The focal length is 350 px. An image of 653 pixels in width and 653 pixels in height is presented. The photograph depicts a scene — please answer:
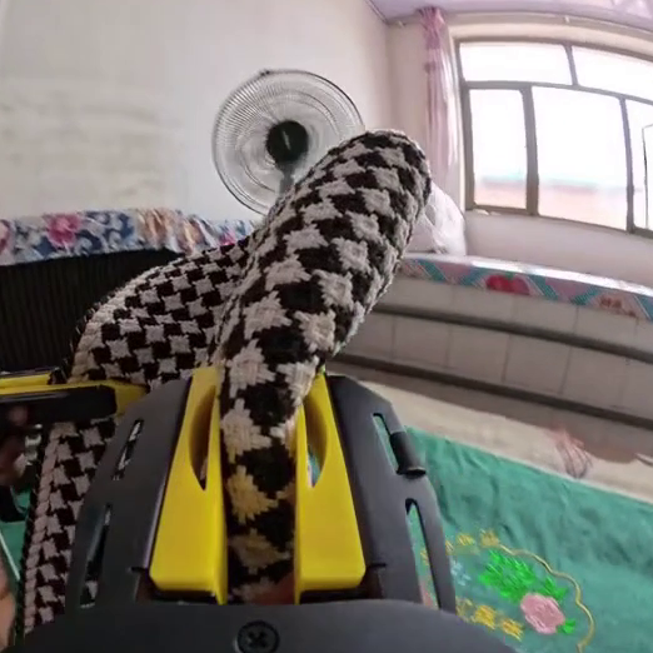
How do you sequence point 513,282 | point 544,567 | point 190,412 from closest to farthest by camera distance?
point 190,412, point 544,567, point 513,282

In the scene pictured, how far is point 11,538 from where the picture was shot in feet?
1.285

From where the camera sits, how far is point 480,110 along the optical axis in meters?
3.245

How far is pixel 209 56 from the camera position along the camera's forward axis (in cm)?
145.6

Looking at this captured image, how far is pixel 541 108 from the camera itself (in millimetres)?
2964

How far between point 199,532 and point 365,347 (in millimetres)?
1697

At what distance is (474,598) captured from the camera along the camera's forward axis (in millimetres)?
425

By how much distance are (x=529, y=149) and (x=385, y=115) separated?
149.0 cm

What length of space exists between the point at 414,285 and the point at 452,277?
0.566ft

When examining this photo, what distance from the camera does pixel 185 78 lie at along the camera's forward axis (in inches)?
53.52

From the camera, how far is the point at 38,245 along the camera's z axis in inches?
32.82

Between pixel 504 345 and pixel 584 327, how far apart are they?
360 millimetres

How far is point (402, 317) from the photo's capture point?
1632mm

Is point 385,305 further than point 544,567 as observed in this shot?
Yes

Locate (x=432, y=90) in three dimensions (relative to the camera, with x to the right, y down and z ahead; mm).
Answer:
(1136, -2398, 3154)

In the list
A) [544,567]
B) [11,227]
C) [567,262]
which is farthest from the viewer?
[567,262]

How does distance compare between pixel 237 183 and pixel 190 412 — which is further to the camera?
pixel 237 183

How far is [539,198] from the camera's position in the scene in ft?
10.433

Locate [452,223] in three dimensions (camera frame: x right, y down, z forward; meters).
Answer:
(1.072, -0.879, 2.886)

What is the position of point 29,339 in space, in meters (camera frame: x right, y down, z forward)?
(-0.908, 0.013, 0.840)

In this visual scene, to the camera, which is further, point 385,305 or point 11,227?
point 385,305

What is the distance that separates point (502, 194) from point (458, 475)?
347.6 centimetres

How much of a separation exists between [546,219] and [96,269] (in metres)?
3.646
